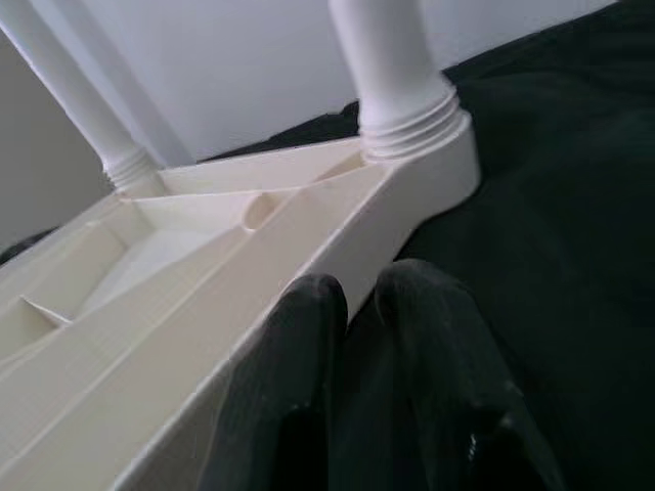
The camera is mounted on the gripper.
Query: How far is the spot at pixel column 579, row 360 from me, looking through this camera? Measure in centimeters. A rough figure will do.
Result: I'd say 11cm.
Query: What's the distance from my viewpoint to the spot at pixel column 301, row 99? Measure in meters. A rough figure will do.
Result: Roughly 0.43m from the viewpoint.
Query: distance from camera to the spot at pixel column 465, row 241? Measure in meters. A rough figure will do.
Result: 0.17m from the camera.
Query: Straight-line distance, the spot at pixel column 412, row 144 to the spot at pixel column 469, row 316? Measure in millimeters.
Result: Best guess: 127mm.
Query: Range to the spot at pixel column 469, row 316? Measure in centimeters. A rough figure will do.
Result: 7cm, roughly.
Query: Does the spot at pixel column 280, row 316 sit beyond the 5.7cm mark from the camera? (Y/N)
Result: Y.
